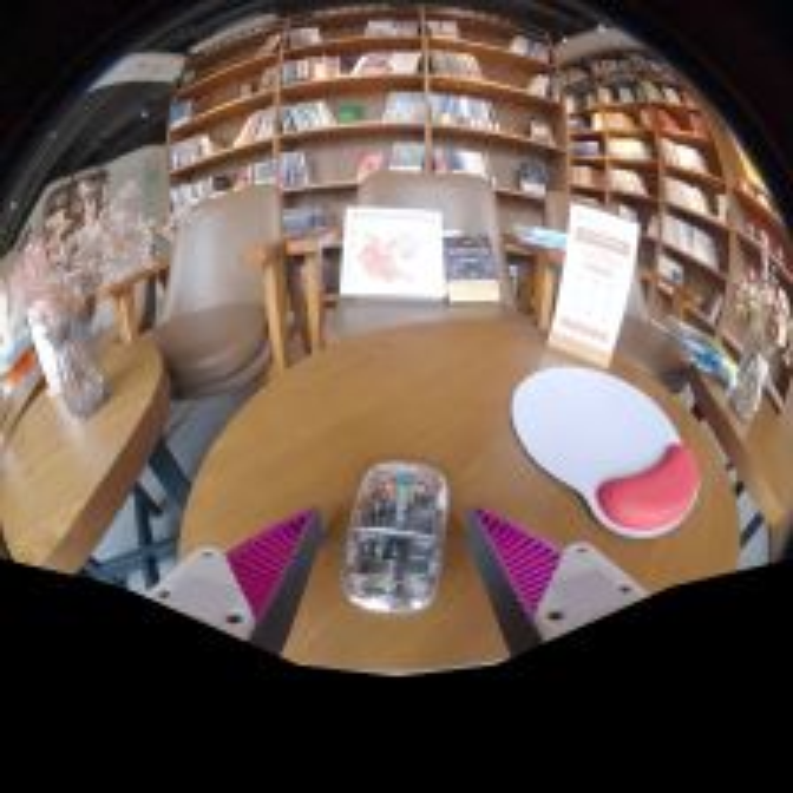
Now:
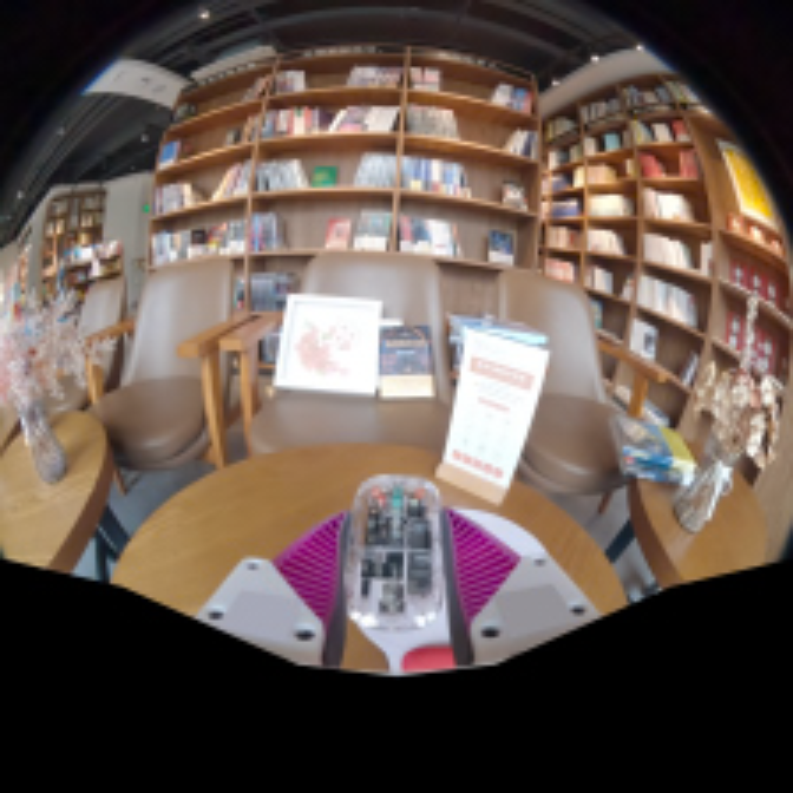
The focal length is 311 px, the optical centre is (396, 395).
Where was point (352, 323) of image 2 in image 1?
[414, 233]
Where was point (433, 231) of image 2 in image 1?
[467, 162]
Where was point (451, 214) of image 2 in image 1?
[481, 147]
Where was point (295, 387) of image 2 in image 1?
[361, 294]
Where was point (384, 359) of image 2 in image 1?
[449, 265]
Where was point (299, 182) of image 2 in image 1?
[326, 120]
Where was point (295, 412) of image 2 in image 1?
[368, 315]
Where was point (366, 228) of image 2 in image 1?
[399, 160]
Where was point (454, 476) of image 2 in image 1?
[563, 342]
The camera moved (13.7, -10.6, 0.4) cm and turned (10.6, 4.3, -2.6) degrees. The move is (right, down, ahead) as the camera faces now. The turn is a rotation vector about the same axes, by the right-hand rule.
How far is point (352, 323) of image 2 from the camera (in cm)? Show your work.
In image 1: (414, 233)
Lens distortion: too large to triangulate
Depth by eye ≈ 90.8 cm
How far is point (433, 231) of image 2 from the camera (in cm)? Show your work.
In image 1: (467, 162)
Lens distortion: too large to triangulate
Depth by eye ≈ 162.7 cm
